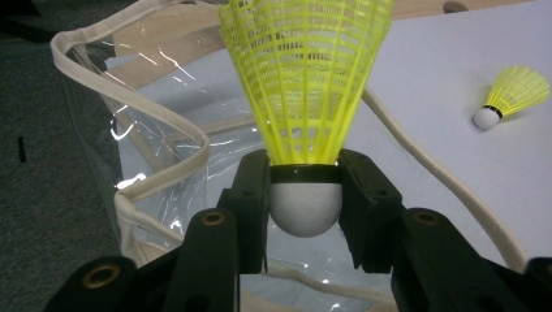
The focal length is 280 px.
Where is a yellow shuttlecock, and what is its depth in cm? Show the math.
Position in the image: (520, 90)
Opposite edges: (498, 75), (515, 112)
Apparent size = sqrt((515 - 498)^2 + (112 - 75)^2) = 41 px
Physical size: about 5.3 cm
Distance = focal length * physical size / apparent size = 280 * 5.3 / 41 = 36.2 cm
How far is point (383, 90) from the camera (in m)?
0.380
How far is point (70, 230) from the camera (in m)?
0.886
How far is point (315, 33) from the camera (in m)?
0.069
